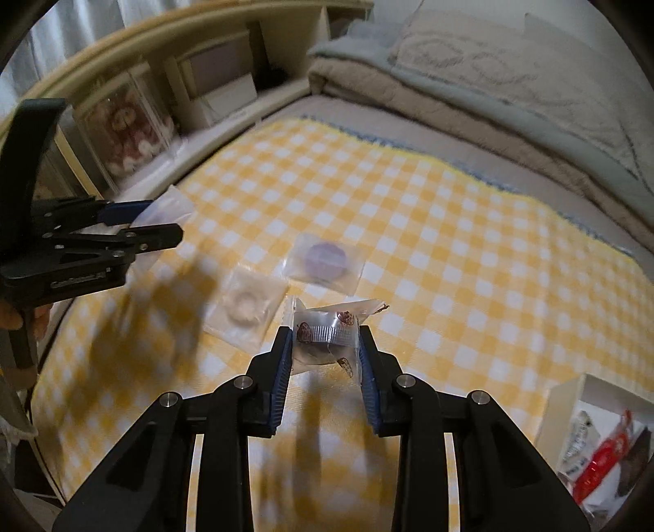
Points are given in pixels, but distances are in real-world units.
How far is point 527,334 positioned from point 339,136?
388 millimetres

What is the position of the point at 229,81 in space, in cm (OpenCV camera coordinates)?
(-22.2, -45.4, 45.7)

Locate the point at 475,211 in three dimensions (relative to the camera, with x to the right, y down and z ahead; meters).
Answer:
(0.201, -0.074, 0.279)

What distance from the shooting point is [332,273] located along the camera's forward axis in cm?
24.7

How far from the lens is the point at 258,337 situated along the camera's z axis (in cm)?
21.4

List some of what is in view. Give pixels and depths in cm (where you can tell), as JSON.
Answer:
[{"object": "yellow-and-white checked cloth", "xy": [469, 253], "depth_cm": 24.7}, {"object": "white box", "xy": [572, 403]}, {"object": "pale ring", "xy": [247, 305]}, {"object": "purple disc", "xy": [326, 258], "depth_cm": 25.7}]

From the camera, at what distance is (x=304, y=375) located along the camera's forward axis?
19.7 cm

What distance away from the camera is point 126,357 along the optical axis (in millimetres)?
201

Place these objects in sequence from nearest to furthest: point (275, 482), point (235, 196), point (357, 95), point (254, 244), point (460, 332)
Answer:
point (275, 482)
point (460, 332)
point (254, 244)
point (235, 196)
point (357, 95)

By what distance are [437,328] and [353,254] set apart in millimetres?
113

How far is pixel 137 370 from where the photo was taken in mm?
193

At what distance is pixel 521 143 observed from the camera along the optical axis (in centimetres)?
35.1

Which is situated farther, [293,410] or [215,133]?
[215,133]

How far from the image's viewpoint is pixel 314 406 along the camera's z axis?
181mm

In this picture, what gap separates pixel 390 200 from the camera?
0.973 ft

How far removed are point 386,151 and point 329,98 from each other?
12.51 inches

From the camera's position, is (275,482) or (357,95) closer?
(275,482)

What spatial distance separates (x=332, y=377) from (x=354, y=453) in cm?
6.8
